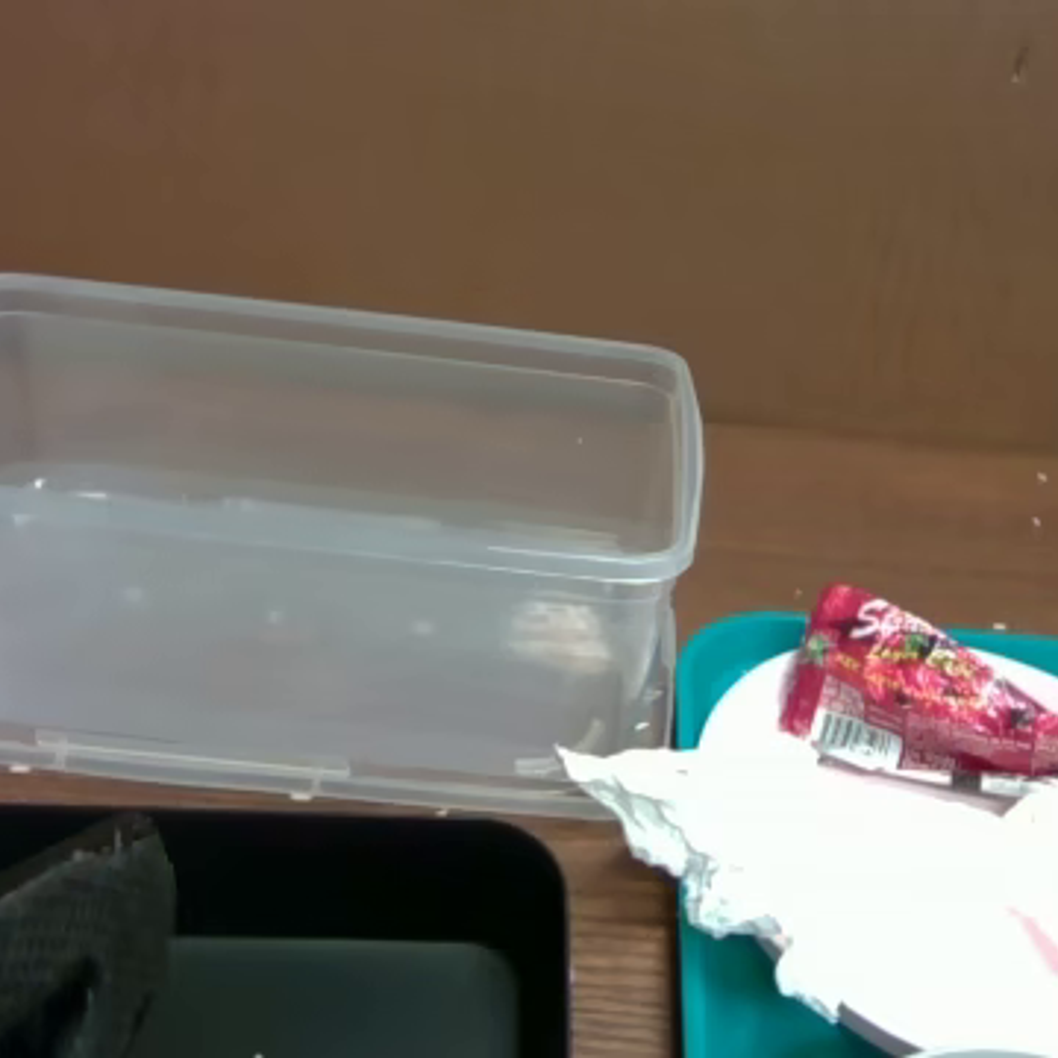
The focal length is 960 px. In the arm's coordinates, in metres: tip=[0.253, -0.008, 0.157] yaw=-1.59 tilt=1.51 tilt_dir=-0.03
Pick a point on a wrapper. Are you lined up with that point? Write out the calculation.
Wrapper: pixel (968, 706)
Where the gripper would land if lowered vertically: below the image
Offset right in the image ~ 0.132 m
Offset up in the image ~ 0.188 m
Image right, in the arm's axes = (cos(yaw), sin(yaw)) = (cos(-1.59), sin(-1.59)) = (-0.019, -1.000)
Image up, in the arm's axes = (-sin(yaw), cos(yaw)) = (1.000, -0.019)
Move = offset right * image right + offset up * image up = 0.132 * (-0.019, -1.000) + 0.188 * (1.000, -0.019) = (0.185, -0.136) m
New position = tip + move = (0.253, -0.008) + (0.185, -0.136) = (0.438, -0.144) m
Distance to move = sqrt(0.185**2 + (-0.136)**2) = 0.230 m
Lined up (within 0.02 m)? 0.230 >= 0.02, so no
